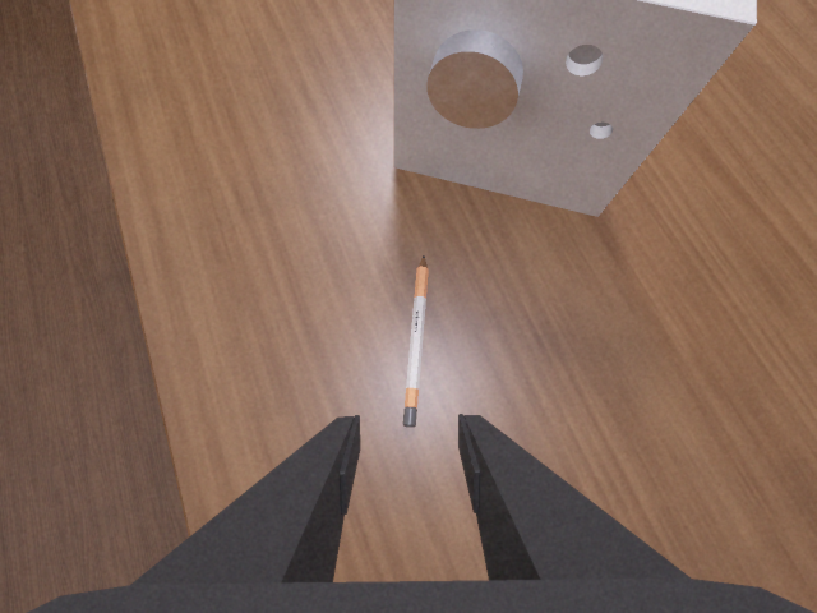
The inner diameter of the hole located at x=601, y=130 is 12 millimetres.
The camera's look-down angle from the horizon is 70 degrees.
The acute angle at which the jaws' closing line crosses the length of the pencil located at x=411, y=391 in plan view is 84 degrees.
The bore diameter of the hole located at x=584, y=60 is 16 millimetres.
